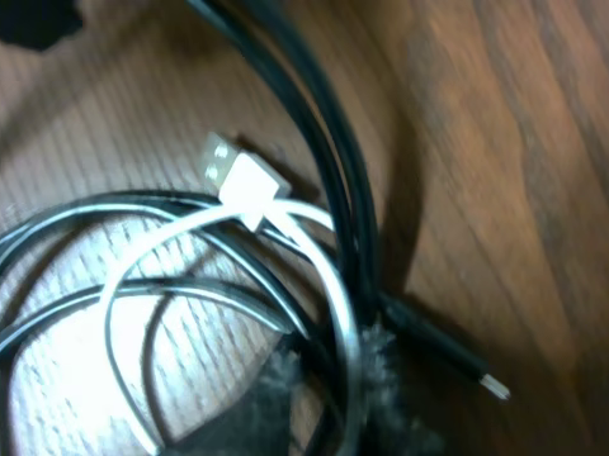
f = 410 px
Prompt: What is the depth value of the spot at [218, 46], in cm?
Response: About 11.2 centimetres.

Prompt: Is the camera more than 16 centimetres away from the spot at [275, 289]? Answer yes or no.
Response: no

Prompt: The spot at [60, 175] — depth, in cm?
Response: The depth is 11.6 centimetres.

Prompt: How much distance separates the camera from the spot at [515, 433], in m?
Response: Approximately 0.095 metres.

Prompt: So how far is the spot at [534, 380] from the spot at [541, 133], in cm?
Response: I'd say 6.0 centimetres.

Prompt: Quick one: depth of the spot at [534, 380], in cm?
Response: Estimated at 9.6 centimetres.

